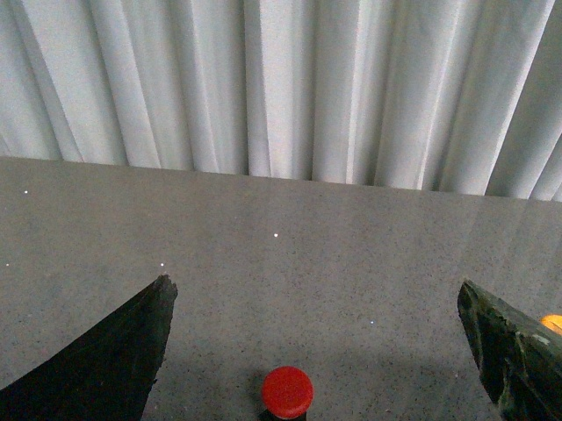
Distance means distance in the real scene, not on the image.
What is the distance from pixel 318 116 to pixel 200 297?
0.397 m

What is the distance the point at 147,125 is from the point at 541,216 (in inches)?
29.70

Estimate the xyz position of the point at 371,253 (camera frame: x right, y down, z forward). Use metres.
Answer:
(0.133, 0.055, 0.516)

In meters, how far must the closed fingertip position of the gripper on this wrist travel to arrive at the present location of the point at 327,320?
0.319

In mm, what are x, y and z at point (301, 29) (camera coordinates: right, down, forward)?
(35, -312, 582)

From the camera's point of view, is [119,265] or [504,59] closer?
[119,265]

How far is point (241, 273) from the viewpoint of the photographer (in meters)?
0.477

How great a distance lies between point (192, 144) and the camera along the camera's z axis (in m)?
0.723

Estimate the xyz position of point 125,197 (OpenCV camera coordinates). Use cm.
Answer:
(-29.5, -3.4, 66.2)

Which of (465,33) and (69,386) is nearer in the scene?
(69,386)

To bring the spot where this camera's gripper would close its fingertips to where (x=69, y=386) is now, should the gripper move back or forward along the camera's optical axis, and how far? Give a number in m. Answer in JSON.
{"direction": "back", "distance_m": 0.040}

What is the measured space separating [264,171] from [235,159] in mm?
73

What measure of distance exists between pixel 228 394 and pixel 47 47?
2.191 ft

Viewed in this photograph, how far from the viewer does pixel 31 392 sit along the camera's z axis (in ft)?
0.198

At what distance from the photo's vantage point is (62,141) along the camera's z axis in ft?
2.502

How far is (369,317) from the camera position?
0.404m

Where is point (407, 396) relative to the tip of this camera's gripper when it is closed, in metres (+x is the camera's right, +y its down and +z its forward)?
(0.108, 0.145, 0.219)

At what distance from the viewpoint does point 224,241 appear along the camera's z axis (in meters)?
0.541

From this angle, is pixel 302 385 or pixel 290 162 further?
pixel 290 162

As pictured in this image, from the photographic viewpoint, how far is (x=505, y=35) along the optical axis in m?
0.520

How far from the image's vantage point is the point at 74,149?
0.767 m

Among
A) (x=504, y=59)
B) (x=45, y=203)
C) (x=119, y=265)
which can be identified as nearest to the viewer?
(x=119, y=265)

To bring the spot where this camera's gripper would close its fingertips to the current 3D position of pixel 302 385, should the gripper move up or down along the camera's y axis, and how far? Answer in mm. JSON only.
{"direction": "down", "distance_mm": 102}

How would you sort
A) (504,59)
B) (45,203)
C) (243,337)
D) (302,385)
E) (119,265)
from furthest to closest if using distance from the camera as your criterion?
1. (45,203)
2. (504,59)
3. (119,265)
4. (243,337)
5. (302,385)

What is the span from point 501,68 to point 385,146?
0.704 feet

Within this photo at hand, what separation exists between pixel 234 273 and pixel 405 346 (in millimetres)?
230

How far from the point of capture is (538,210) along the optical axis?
626 millimetres
